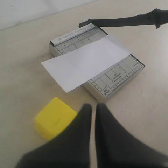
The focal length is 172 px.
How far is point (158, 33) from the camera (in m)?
0.704
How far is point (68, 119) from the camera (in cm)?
34.5
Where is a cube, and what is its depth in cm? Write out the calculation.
Location: (53, 117)
Endpoints: (39, 134), (66, 104)
Size in pixels = sqrt((66 - 39)**2 + (134 - 104)**2) = 40 px
Actual size ~ 8.5 cm
Distance = focal length * actual size / size in pixels = 172 * 8.5 / 40 = 36.5 cm
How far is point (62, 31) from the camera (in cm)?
59.2
